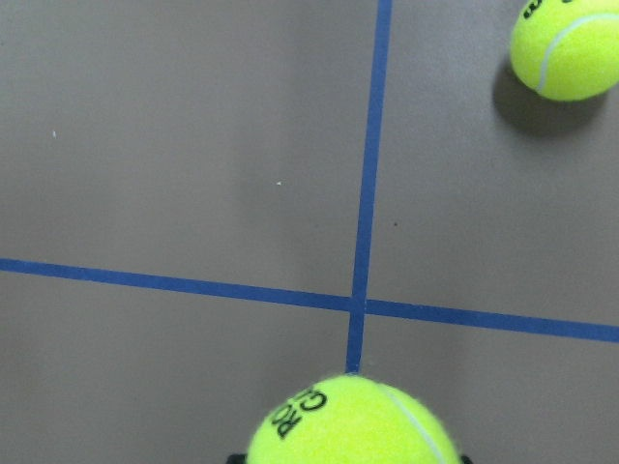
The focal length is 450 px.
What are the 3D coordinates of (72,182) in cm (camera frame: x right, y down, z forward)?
(-19.3, -3.9, 36.2)

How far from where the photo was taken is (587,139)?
288mm

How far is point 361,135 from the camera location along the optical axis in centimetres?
31.8

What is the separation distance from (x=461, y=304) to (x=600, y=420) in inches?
4.21

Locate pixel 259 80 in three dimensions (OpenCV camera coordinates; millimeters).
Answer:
(-38, -113, 336)

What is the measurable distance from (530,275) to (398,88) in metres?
0.154

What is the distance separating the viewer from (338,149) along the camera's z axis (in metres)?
0.320

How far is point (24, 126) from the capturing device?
0.376 m

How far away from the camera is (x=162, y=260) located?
0.341 meters

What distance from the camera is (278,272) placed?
322mm

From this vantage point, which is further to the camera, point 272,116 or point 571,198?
point 272,116

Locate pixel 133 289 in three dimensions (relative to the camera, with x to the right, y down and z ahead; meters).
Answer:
(-0.136, 0.046, 0.344)

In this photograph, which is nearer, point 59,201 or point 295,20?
point 295,20

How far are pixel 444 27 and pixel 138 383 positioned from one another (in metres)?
0.342

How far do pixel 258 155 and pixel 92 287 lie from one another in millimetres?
169

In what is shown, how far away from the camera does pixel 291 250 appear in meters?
0.322

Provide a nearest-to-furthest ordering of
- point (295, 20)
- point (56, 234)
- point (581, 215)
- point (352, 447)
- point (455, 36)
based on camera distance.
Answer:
point (352, 447)
point (581, 215)
point (455, 36)
point (295, 20)
point (56, 234)

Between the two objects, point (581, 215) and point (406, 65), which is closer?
point (581, 215)

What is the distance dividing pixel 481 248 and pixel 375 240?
2.74 inches

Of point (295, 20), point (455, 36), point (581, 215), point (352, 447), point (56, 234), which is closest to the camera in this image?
point (352, 447)

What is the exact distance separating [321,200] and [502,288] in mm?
135

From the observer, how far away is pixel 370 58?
32.0 centimetres

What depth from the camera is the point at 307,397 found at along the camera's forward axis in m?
0.135
